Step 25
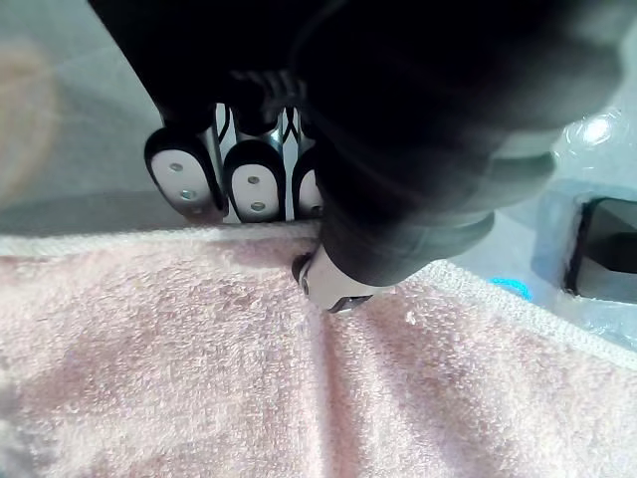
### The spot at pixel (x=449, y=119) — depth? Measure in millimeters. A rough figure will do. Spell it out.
Forty-six millimetres.

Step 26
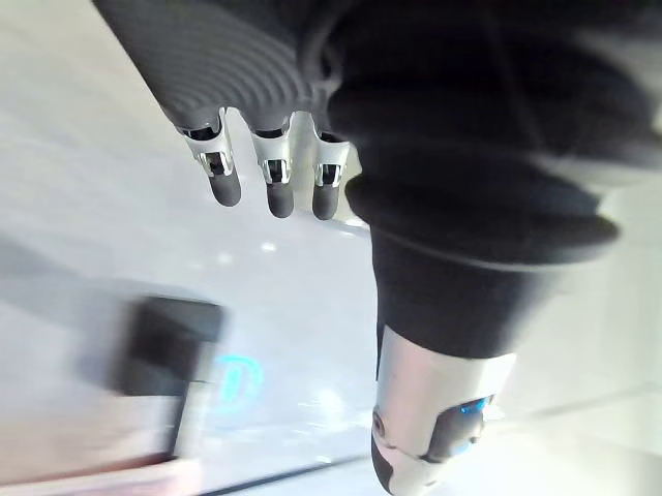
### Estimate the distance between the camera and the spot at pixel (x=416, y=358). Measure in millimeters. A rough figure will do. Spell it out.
Eighty-one millimetres.

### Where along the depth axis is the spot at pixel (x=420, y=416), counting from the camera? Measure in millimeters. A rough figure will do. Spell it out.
Eighty-nine millimetres.

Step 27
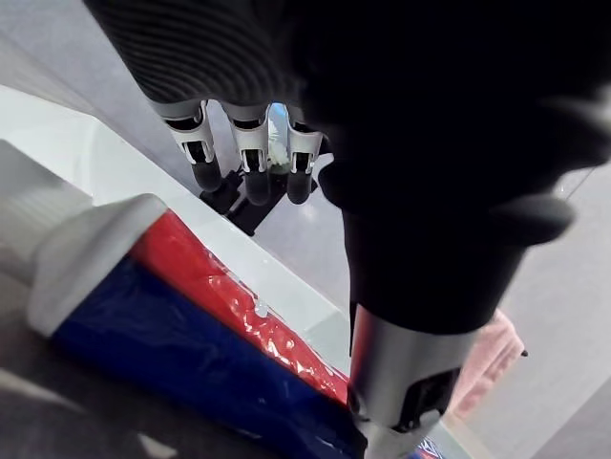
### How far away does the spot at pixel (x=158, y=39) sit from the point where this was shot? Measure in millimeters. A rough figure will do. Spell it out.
Sixty millimetres.

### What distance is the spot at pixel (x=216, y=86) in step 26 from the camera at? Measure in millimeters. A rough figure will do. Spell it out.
Sixty-four millimetres.

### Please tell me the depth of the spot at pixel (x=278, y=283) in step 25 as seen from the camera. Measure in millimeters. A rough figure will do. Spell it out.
One hundred fifteen millimetres.

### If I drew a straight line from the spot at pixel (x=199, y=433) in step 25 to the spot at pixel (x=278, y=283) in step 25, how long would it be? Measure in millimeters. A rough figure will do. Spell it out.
Sixty-five millimetres.

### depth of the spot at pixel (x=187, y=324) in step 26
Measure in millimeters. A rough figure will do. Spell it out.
One hundred fifty-nine millimetres.

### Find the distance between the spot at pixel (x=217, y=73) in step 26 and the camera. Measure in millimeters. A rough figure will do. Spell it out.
Sixty-one millimetres.

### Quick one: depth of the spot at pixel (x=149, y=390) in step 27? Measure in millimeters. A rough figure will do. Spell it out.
Ninety-five millimetres.

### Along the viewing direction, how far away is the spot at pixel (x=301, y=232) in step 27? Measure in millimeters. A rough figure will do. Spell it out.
Five hundred thirty-nine millimetres.

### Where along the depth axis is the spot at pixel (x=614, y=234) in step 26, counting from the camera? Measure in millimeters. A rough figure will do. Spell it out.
Sixty-one millimetres.

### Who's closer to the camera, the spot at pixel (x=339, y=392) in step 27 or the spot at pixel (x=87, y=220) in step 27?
The spot at pixel (x=87, y=220) in step 27.

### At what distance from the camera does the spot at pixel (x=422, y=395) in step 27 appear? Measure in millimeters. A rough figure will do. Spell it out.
Eighty-one millimetres.

